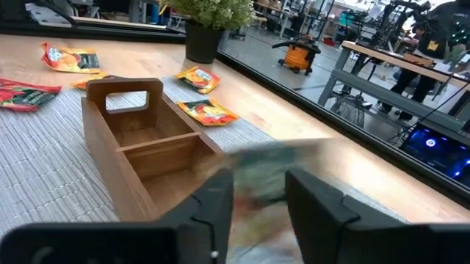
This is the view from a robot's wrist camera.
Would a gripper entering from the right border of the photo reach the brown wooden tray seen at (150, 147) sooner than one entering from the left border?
no
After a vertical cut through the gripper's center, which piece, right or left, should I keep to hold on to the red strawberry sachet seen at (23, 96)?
left
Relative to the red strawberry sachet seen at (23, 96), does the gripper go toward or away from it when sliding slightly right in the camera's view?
away from
